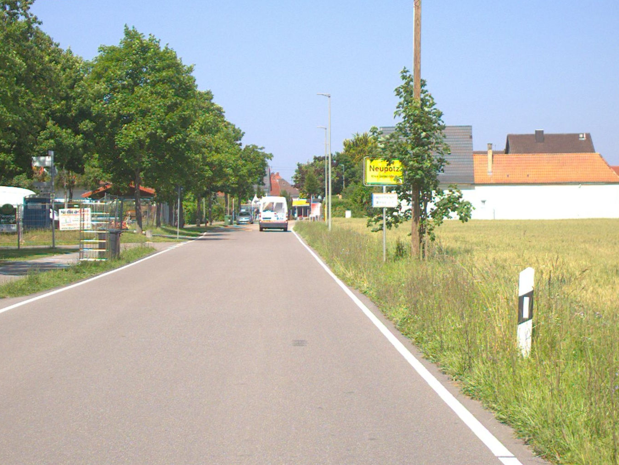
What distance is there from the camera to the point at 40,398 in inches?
515

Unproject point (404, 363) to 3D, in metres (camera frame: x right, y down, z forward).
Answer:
(0.98, 1.34, 16.22)

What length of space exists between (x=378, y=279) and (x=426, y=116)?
639 centimetres

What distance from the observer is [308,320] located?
73.3ft

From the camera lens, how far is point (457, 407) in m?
12.6

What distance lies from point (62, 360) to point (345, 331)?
15.7 ft

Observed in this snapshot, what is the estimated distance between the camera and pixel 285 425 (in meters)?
11.5

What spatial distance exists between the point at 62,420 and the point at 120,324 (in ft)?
31.8

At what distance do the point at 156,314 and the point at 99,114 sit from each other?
55.9 m

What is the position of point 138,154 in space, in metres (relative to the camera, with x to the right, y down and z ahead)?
(-8.59, -3.87, 78.76)

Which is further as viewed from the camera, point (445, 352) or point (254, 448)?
point (445, 352)

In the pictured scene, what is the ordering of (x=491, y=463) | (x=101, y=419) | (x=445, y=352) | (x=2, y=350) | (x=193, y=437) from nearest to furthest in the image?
(x=491, y=463) → (x=193, y=437) → (x=101, y=419) → (x=445, y=352) → (x=2, y=350)

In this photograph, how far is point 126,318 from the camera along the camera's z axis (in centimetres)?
2250

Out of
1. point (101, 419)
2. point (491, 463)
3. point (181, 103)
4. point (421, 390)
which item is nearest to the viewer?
point (491, 463)

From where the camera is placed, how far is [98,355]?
17092mm

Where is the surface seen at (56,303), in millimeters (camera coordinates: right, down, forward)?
(-4172, 1167, 25844)

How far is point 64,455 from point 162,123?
69.0 m

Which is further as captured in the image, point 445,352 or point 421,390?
point 445,352

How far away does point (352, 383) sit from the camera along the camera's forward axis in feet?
47.2

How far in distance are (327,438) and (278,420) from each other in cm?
96

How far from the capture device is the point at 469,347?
51.8ft

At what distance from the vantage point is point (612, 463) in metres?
8.86

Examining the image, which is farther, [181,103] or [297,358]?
[181,103]
